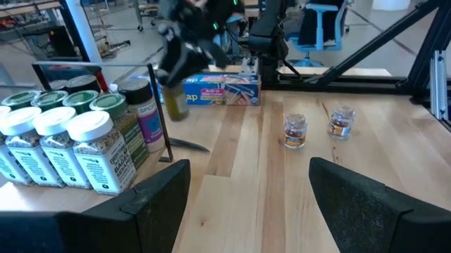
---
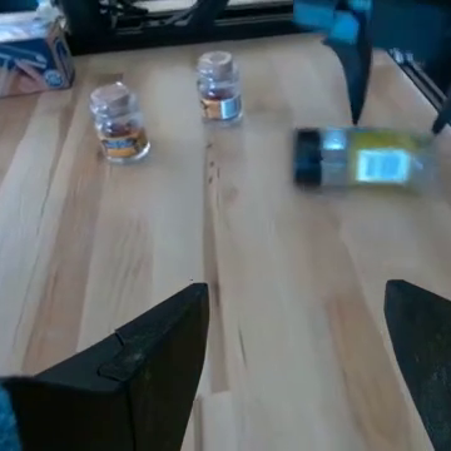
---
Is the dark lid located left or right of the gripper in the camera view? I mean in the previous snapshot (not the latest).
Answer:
left
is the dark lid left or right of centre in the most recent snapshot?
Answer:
right
